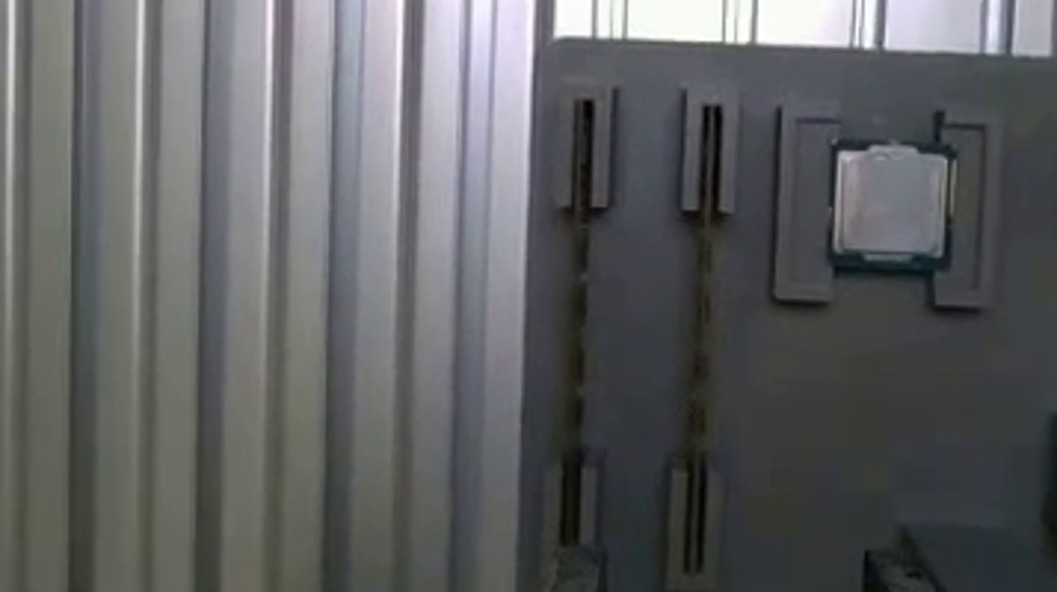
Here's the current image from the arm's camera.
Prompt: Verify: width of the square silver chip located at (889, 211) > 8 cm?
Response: No.

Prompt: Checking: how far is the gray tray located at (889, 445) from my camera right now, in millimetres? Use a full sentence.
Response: The z-distance from the camera to the gray tray located at (889, 445) is 354 mm.

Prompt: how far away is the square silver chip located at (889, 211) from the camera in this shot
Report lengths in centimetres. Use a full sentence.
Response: From the viewpoint of this photo, the square silver chip located at (889, 211) is 33.8 cm away.

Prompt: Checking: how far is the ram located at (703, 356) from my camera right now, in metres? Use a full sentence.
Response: Measured from the camera, the ram located at (703, 356) is 0.351 m away.

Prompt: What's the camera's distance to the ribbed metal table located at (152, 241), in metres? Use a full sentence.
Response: The ribbed metal table located at (152, 241) has a depth from the camera of 0.357 m.

